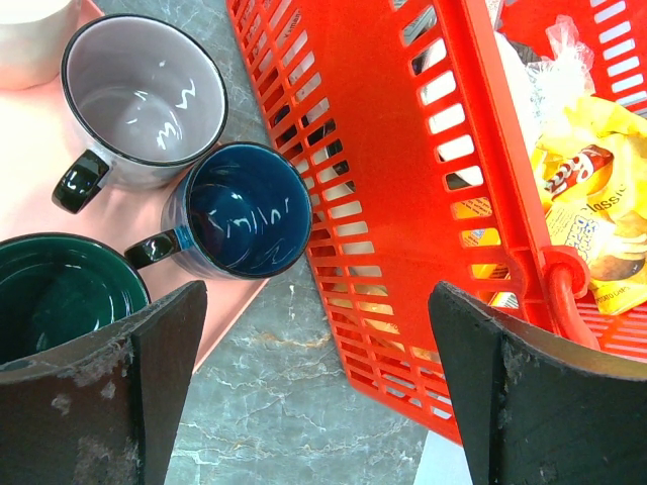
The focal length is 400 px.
To approach the navy mug at (237, 217) from the side facing the green mug at (66, 285), do I come in from the right or left, in the camera view?
A: right
B: left
B
To slide the navy mug at (237, 217) until it touches the green mug at (66, 285), which way, right or left, must the navy mug at (237, 217) be pushed as seen in the image?
A: left
B: right
A
